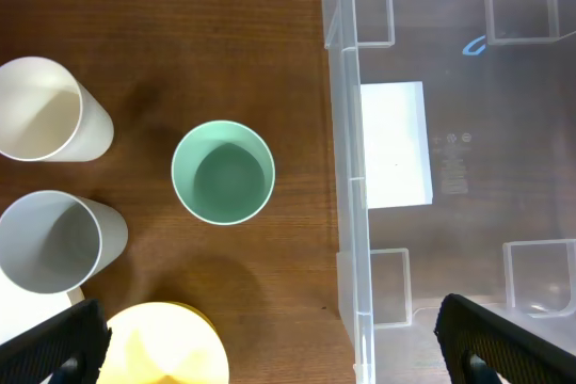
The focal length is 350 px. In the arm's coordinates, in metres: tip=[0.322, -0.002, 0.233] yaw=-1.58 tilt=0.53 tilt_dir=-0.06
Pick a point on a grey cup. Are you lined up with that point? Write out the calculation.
Grey cup: pixel (52, 240)
Spot straight below the gripper: (266, 245)
Gap right in the image ≈ -0.190 m
Gap up in the image ≈ 0.004 m
Image right, in the arm's axes = (cos(yaw), sin(yaw)) = (cos(-1.58), sin(-1.58)) = (-0.009, -1.000)
Image up, in the arm's axes = (-sin(yaw), cos(yaw)) = (1.000, -0.009)
Move = gap right × image right + gap up × image up = -0.190 × (-0.009, -1.000) + 0.004 × (1.000, -0.009) = (0.006, 0.190) m
Target = tip + move = (0.322, -0.002) + (0.006, 0.190) = (0.328, 0.188) m
Distance to move = √(0.006² + 0.190²) = 0.190 m
Lined up (within 0.02 m)? 0.190 ≥ 0.02, so no
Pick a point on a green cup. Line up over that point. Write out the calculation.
Green cup: pixel (223, 173)
Spot straight below the gripper: (266, 245)
Gap right in the image ≈ -0.043 m
Gap up in the image ≈ 0.070 m
Image right, in the arm's axes = (cos(yaw), sin(yaw)) = (cos(-1.58), sin(-1.58)) = (-0.009, -1.000)
Image up, in the arm's axes = (-sin(yaw), cos(yaw)) = (1.000, -0.009)
Move = gap right × image right + gap up × image up = -0.043 × (-0.009, -1.000) + 0.070 × (1.000, -0.009) = (0.070, 0.042) m
Target = tip + move = (0.322, -0.002) + (0.070, 0.042) = (0.392, 0.040) m
Distance to move = √(0.070² + 0.042²) = 0.082 m
Lined up already (within 0.02 m)? 0.082 ≥ 0.02, so no
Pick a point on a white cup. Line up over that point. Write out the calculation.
White cup: pixel (35, 107)
Spot straight below the gripper: (266, 245)
Gap right in the image ≈ -0.203 m
Gap up in the image ≈ 0.121 m
Image right, in the arm's axes = (cos(yaw), sin(yaw)) = (cos(-1.58), sin(-1.58)) = (-0.009, -1.000)
Image up, in the arm's axes = (-sin(yaw), cos(yaw)) = (1.000, -0.009)
Move = gap right × image right + gap up × image up = -0.203 × (-0.009, -1.000) + 0.121 × (1.000, -0.009) = (0.123, 0.202) m
Target = tip + move = (0.322, -0.002) + (0.123, 0.202) = (0.445, 0.200) m
Distance to move = √(0.123² + 0.202²) = 0.237 m
Lined up already (within 0.02 m)? 0.237 ≥ 0.02, so no
